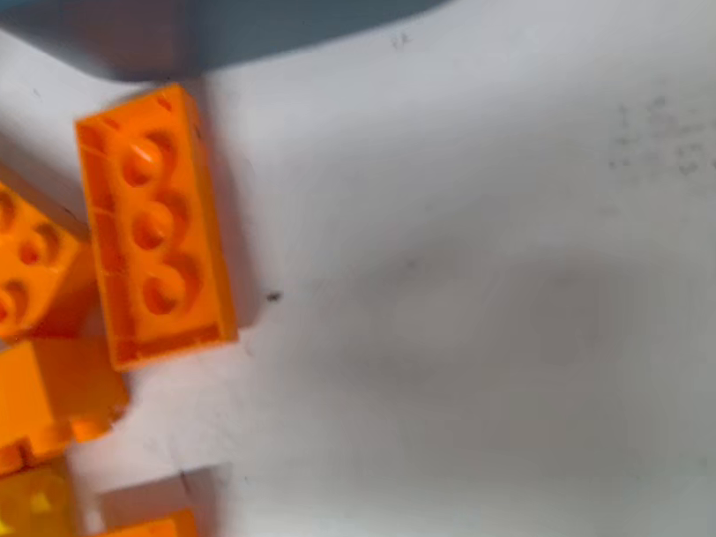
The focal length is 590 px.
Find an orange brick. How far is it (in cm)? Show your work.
Position in the image: (167, 294)
Edge pixels: (131, 101), (176, 354)
Apparent size = √((176 − 131)² + (354 − 101)²) = 257 px
True size ≈ 6.4 cm
Distance from the camera = focal length × true size / apparent size = 590 × 6.4 / 257 = 14.7 cm
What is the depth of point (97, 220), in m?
0.16
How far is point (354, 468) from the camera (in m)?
0.15
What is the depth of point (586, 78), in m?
0.14
